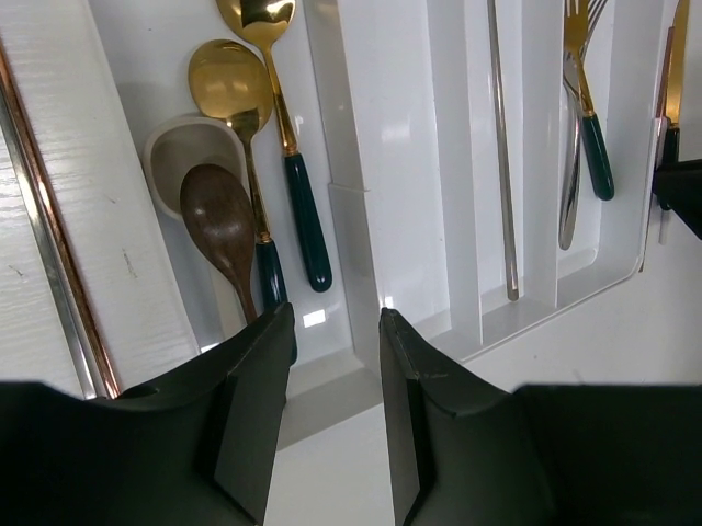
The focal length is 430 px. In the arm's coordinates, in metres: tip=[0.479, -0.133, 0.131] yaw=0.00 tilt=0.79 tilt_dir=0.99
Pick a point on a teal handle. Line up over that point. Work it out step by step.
Teal handle: at (274, 293)
Spot straight below the gripper: (251, 257)
Offset right in the image ≈ 0.012 m
Offset up in the image ≈ -0.022 m
Image right, in the arm's axes = (cos(yaw), sin(yaw)) = (cos(0.00), sin(0.00)) = (1.000, 0.000)
Image up, in the arm's axes = (-sin(yaw), cos(yaw)) = (0.000, 1.000)
Move = offset right × image right + offset up × image up = 0.012 × (1.000, 0.000) + (-0.022) × (0.000, 1.000) = (0.012, -0.022) m
New position = tip + move = (0.479, -0.133) + (0.012, -0.022) = (0.491, -0.155) m
Length of the move = √(0.012² + (-0.022)²) = 0.025 m
Lined up to begin with (within 0.02 m)? 0.025 ≥ 0.02, so no
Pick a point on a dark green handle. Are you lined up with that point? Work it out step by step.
Dark green handle: at (310, 236)
Spot straight below the gripper: (251, 257)
Offset right in the image ≈ 0.036 m
Offset up in the image ≈ 0.008 m
Image right, in the arm's axes = (cos(yaw), sin(yaw)) = (cos(0.00), sin(0.00)) = (1.000, 0.000)
Image up, in the arm's axes = (-sin(yaw), cos(yaw)) = (0.000, 1.000)
Move = offset right × image right + offset up × image up = 0.036 × (1.000, 0.000) + 0.008 × (0.000, 1.000) = (0.036, 0.008) m
New position = tip + move = (0.479, -0.133) + (0.036, 0.008) = (0.515, -0.125) m
Length of the move = √(0.036² + 0.008²) = 0.037 m
Lined up (within 0.02 m)? 0.037 ≥ 0.02, so no
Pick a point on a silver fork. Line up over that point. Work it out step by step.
Silver fork: at (572, 178)
Spot straight below the gripper: (251, 257)
Offset right in the image ≈ 0.267 m
Offset up in the image ≈ 0.038 m
Image right, in the arm's axes = (cos(yaw), sin(yaw)) = (cos(0.00), sin(0.00)) = (1.000, 0.000)
Image up, in the arm's axes = (-sin(yaw), cos(yaw)) = (0.000, 1.000)
Move = offset right × image right + offset up × image up = 0.267 × (1.000, 0.000) + 0.038 × (0.000, 1.000) = (0.267, 0.038) m
New position = tip + move = (0.479, -0.133) + (0.267, 0.038) = (0.746, -0.095) m
Length of the move = √(0.267² + 0.038²) = 0.270 m
Lined up to begin with (within 0.02 m)? 0.270 ≥ 0.02, so no
